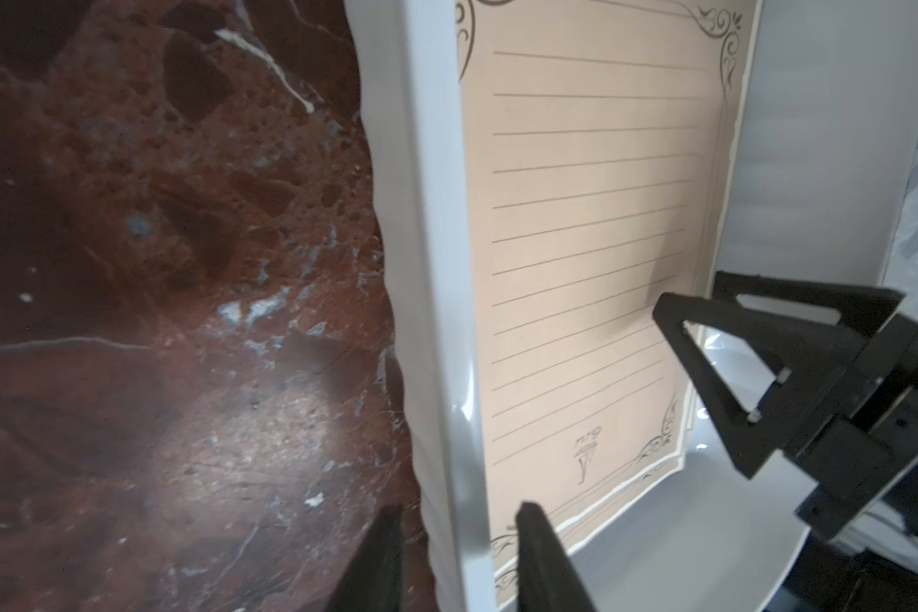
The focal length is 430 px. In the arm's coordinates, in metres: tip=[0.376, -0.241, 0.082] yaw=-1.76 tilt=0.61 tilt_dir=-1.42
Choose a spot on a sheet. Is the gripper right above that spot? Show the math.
Sheet: pixel (605, 40)
Spot straight below the gripper: (354, 390)
Error right in the image ≈ 0.104 m
Error up in the image ≈ 0.114 m
Image right, in the arm's axes = (cos(yaw), sin(yaw)) = (cos(-1.76), sin(-1.76)) = (-0.188, -0.982)
Image up, in the arm's axes = (-sin(yaw), cos(yaw)) = (0.982, -0.188)
Move = error right × image right + error up × image up = 0.104 × (-0.188, -0.982) + 0.114 × (0.982, -0.188) = (0.092, -0.124) m
Goal = tip + move = (0.376, -0.241) + (0.092, -0.124) = (0.468, -0.365) m
Length of the move = √(0.092² + (-0.124)²) = 0.154 m
Lined up (within 0.02 m)? 0.154 ≥ 0.02, so no
